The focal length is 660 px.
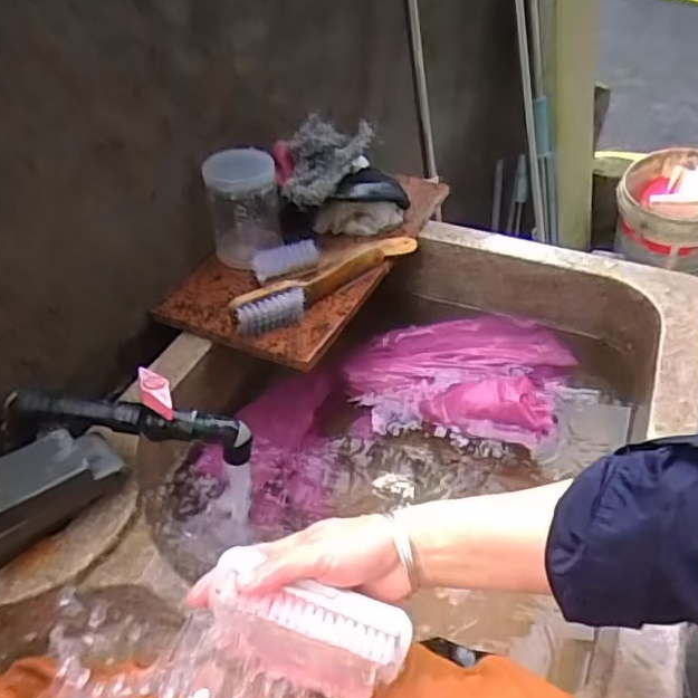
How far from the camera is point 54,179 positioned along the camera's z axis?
1.801 feet

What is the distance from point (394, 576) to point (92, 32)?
50.6 centimetres

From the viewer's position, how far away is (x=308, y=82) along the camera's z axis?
3.428ft

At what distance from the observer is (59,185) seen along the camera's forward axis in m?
0.56

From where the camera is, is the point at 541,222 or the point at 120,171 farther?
the point at 541,222

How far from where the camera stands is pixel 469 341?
2.801 ft

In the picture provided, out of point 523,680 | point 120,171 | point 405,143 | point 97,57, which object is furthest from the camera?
point 405,143

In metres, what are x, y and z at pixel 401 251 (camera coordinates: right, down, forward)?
(0.065, -0.120, 0.820)

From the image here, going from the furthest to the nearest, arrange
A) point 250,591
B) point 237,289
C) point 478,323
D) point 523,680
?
1. point 478,323
2. point 237,289
3. point 523,680
4. point 250,591

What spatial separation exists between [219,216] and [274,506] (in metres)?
0.34

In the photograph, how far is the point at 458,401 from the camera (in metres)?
0.76

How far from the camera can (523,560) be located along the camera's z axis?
0.42 m

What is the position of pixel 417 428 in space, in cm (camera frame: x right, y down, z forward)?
(7.7, 9.0, 74.7)

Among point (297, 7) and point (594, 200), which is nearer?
point (297, 7)

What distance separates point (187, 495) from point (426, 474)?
247 millimetres

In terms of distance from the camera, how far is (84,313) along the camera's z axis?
64.3 centimetres

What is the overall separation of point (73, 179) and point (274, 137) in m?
0.33

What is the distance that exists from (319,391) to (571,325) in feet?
1.09

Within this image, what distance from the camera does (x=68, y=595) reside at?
0.51 metres

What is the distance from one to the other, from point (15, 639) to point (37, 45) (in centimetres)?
46.9

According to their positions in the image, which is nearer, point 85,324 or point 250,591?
point 250,591

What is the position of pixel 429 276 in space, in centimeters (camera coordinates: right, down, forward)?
(11.1, -10.0, 91.2)

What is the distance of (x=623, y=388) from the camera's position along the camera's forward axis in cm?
79.9
